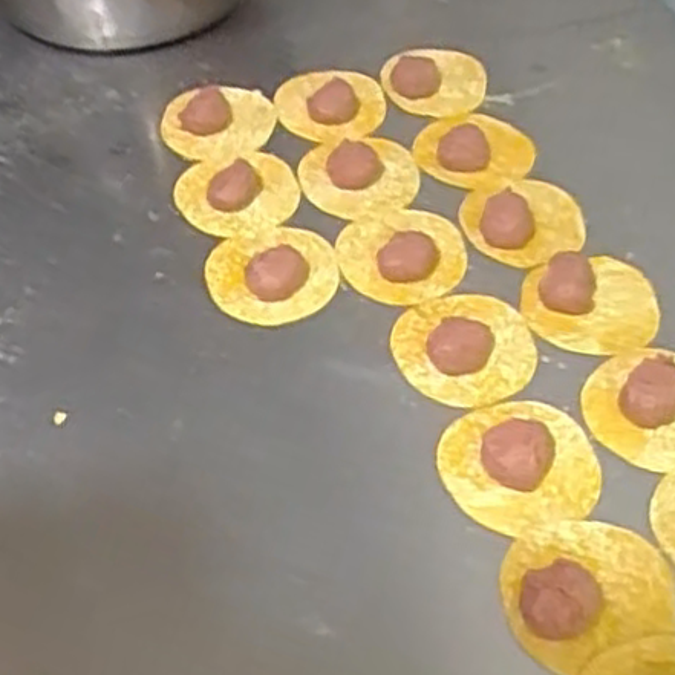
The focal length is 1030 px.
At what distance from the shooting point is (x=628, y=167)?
2.575 ft

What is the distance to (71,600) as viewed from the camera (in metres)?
0.52

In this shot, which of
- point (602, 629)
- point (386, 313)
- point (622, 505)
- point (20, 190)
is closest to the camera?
point (602, 629)

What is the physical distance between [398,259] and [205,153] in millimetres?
173

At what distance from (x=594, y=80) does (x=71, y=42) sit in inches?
16.43

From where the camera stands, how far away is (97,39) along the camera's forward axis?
0.81 meters

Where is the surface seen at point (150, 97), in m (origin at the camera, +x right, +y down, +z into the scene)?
(-0.143, -0.184, 0.781)

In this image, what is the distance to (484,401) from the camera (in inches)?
22.90

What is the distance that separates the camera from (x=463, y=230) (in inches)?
26.37

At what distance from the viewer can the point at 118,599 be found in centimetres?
51.6

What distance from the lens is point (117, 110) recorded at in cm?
77.9

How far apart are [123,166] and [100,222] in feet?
0.21

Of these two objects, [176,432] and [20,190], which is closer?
[176,432]

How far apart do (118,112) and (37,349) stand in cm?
24.1

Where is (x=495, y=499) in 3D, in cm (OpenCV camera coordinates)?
(8.2, 8.4, 54.2)

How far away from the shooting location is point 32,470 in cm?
56.3

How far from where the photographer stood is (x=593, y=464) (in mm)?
554

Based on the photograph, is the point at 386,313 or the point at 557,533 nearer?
the point at 557,533

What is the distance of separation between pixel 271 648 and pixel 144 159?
1.262 feet

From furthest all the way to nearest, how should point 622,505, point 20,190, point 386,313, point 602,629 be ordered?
1. point 20,190
2. point 386,313
3. point 622,505
4. point 602,629

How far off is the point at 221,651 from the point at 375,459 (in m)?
0.13

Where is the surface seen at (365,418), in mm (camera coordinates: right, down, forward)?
(15, 45, 582)

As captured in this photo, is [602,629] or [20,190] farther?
[20,190]
